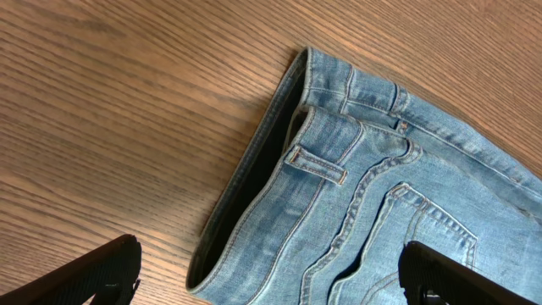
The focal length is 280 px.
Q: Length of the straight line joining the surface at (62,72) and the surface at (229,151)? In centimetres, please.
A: Approx. 13 cm
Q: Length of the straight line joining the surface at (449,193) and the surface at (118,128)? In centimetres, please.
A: Approx. 28 cm
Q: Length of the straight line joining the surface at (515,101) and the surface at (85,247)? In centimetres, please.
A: Approx. 40 cm
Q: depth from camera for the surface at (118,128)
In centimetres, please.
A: Approx. 20 cm
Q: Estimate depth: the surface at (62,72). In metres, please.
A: Approx. 0.19 m
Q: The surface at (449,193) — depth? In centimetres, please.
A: Approx. 25 cm
